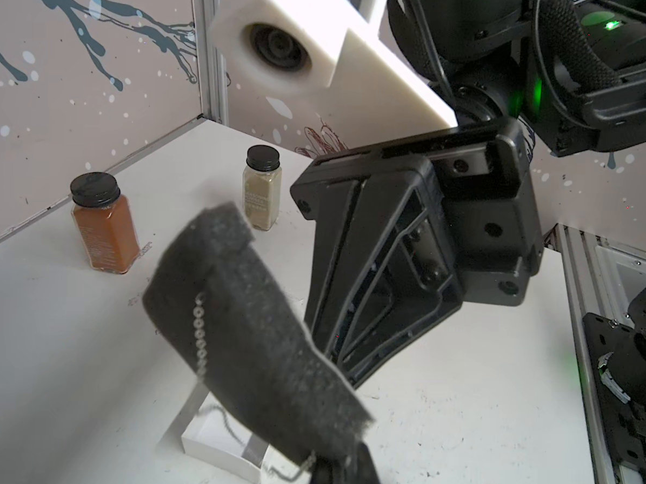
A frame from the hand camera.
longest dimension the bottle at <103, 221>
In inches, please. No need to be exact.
Roughly 4 inches.

